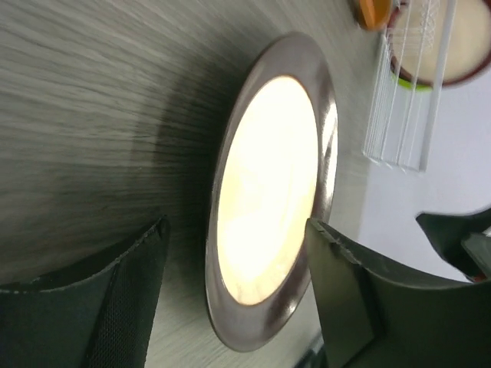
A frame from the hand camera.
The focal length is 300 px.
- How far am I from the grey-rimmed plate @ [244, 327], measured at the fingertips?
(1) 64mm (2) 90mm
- (2) 90mm
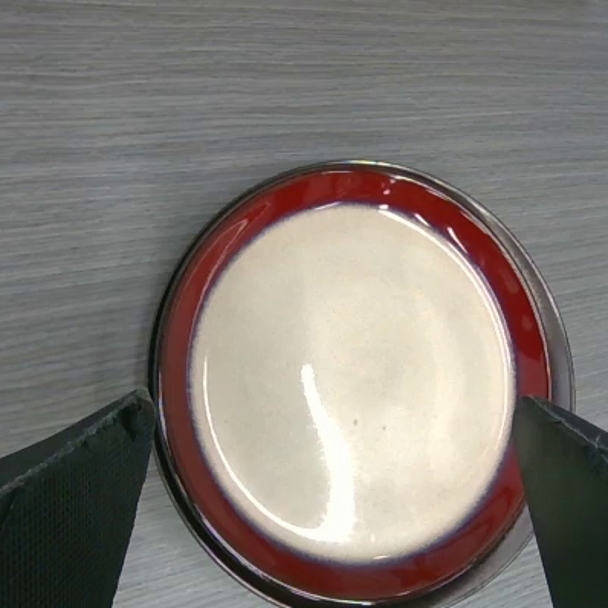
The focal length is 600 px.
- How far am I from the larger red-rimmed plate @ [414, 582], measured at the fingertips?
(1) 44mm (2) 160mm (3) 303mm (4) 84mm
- (2) 160mm
